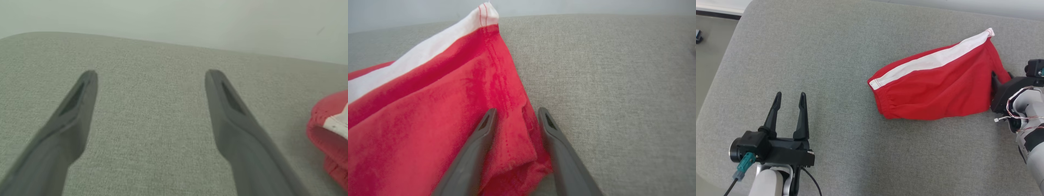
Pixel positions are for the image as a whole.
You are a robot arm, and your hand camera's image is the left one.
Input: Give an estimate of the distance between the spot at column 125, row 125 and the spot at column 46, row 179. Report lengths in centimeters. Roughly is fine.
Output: 19 centimeters
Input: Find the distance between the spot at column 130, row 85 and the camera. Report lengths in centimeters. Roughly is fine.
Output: 30 centimeters
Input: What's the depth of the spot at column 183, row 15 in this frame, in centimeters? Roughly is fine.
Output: 55 centimeters
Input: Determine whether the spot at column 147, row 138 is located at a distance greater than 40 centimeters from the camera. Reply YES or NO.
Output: NO
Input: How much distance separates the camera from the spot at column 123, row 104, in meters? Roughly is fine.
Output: 0.28 meters
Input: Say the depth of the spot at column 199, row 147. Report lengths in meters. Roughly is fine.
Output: 0.24 meters
